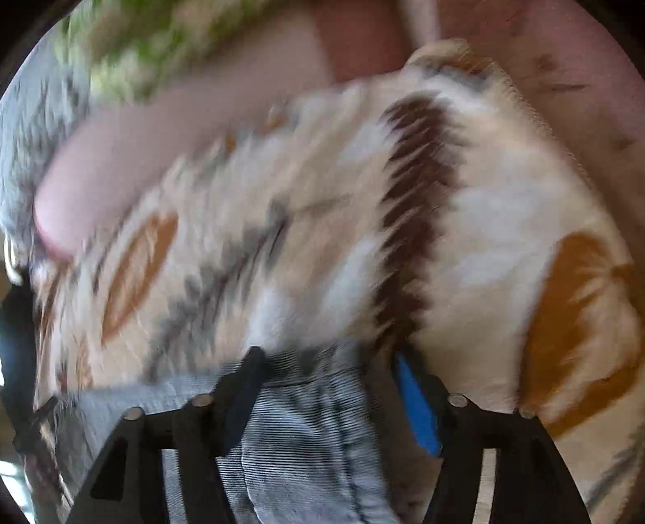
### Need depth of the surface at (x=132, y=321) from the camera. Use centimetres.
17.8 cm

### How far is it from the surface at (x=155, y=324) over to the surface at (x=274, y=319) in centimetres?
11.7 cm

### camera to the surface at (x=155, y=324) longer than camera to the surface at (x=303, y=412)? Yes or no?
yes

